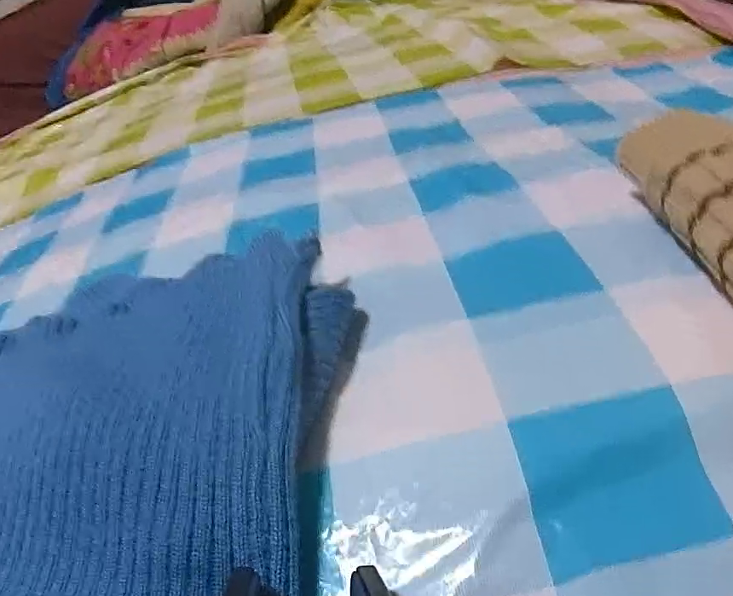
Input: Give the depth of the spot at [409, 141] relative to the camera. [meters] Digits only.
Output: 0.457
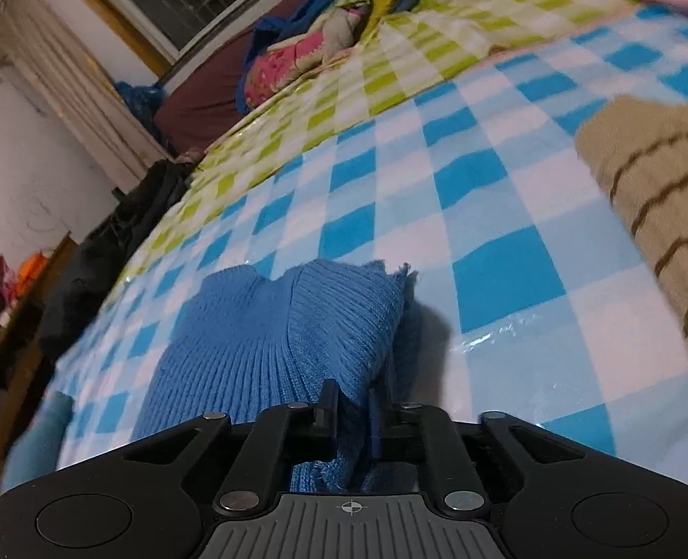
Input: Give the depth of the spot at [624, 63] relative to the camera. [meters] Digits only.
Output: 0.260
